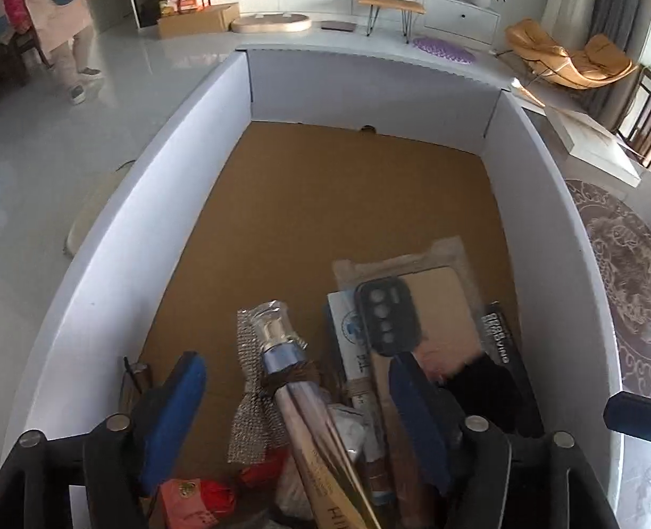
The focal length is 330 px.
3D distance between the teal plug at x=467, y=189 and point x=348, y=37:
teal plug not found
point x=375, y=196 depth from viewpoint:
29.0 centimeters
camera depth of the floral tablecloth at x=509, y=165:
not visible
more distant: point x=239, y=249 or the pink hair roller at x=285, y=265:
not in view
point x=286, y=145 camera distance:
32.4 centimeters
